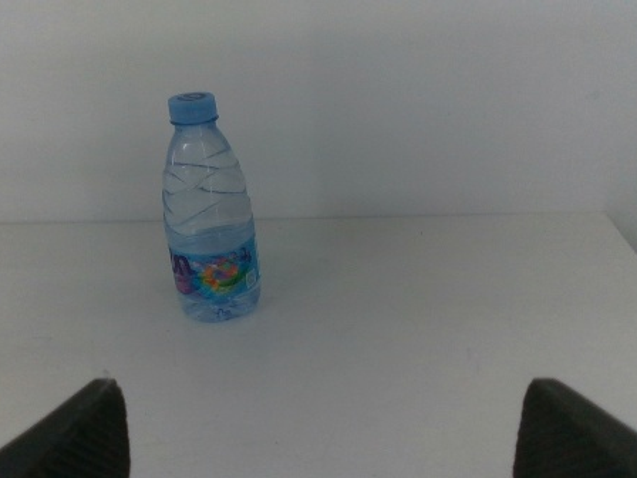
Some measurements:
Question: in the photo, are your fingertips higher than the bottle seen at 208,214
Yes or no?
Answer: No.

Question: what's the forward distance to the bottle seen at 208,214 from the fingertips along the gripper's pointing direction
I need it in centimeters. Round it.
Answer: 33cm forward.

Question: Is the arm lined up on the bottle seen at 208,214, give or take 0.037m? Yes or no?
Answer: No

